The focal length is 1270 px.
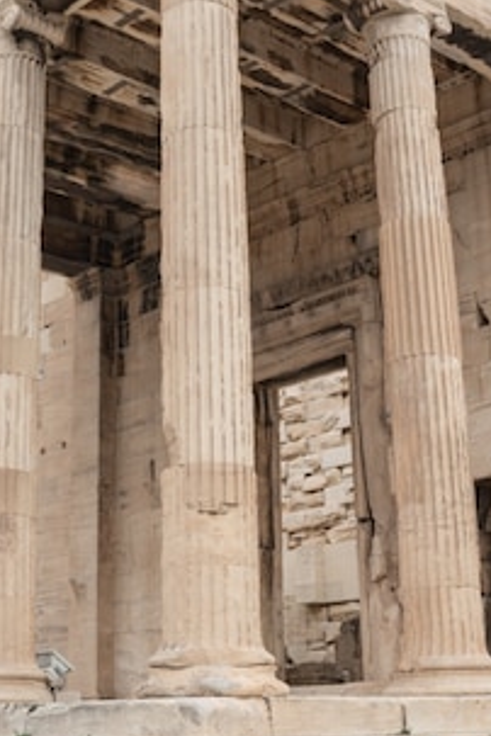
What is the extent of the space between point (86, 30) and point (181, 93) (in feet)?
17.3

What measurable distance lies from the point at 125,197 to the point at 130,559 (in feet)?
18.0

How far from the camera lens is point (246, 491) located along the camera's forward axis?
31.0ft

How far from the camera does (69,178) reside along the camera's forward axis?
18501mm

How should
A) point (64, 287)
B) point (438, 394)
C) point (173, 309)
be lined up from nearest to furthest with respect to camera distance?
1. point (173, 309)
2. point (438, 394)
3. point (64, 287)

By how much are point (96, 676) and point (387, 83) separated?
9776 mm

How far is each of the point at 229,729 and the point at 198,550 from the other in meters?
1.59

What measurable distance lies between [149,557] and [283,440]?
5.06 metres

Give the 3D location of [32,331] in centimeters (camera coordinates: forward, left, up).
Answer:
(1198, 203, 35)

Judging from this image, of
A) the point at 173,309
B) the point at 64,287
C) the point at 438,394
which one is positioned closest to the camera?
the point at 173,309

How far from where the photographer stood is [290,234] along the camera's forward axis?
17562 mm

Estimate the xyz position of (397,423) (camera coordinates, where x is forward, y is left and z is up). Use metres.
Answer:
(11.76, -1.40, -0.51)

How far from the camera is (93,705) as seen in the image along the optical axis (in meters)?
8.68

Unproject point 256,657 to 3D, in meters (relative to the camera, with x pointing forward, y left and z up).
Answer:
(8.98, -0.07, -2.04)

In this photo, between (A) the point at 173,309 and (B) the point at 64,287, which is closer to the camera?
(A) the point at 173,309

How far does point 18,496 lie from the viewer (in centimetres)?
1144

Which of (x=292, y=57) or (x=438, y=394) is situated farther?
(x=292, y=57)

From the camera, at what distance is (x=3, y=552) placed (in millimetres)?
11282

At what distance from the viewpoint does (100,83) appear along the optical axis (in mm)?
16048

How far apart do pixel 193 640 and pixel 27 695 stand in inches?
102

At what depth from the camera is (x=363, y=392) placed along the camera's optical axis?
15.9 m

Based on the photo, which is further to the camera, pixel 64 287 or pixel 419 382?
pixel 64 287

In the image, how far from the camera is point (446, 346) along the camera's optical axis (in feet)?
38.6
